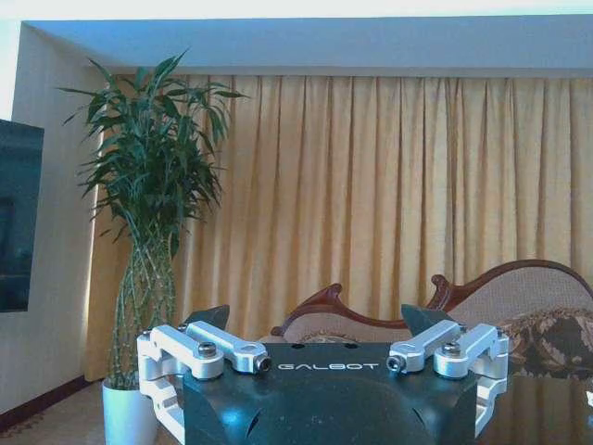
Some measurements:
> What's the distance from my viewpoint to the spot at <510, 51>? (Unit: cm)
Its depth is about 211.0 centimeters.
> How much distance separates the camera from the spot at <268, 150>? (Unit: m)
The spot at <268, 150> sits about 2.647 meters away.
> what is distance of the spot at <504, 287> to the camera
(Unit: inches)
The camera is 74.8 inches from the spot at <504, 287>.
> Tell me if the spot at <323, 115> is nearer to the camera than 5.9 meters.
yes
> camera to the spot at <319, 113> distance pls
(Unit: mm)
2637 millimeters or so.
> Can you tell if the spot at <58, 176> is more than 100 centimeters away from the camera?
yes
